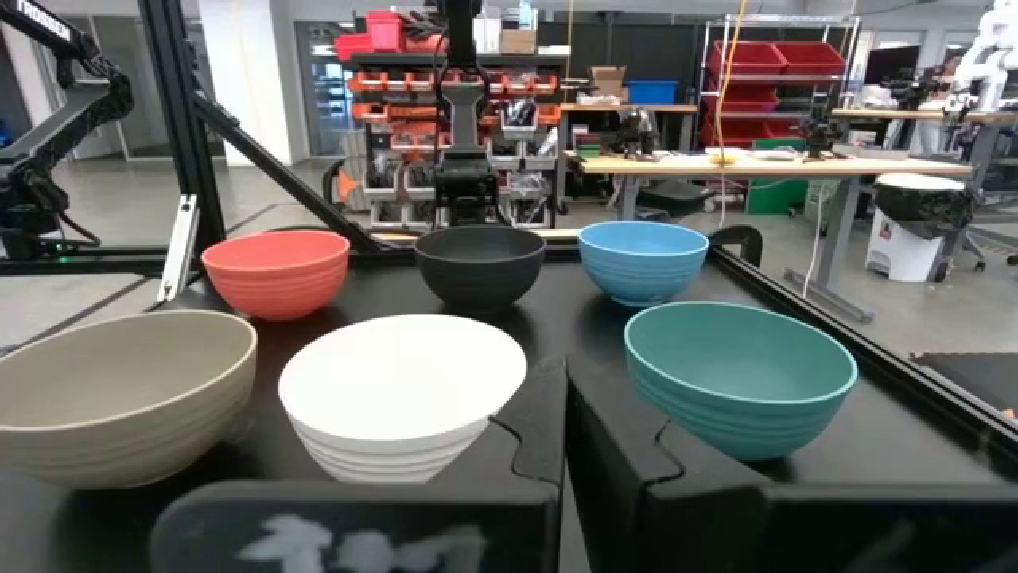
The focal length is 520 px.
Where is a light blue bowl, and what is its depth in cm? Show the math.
Pixel: (641, 263)
Opposite edges: (584, 263), (702, 263)
Size in pixels = 702 - 584 = 118 px
True size ≈ 12.6 cm
Depth = focal length × true size / size in pixels = 520 × 12.6 / 118 = 55.5 cm
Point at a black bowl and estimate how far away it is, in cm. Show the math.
Pixel: (471, 277)
Opposite edges: (419, 268), (540, 268)
Size in pixels = 540 - 419 = 121 px
True size ≈ 12.8 cm
Depth = focal length × true size / size in pixels = 520 × 12.8 / 121 = 55.0 cm
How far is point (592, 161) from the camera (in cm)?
238.2
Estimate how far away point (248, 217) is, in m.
3.85
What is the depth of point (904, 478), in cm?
33.0
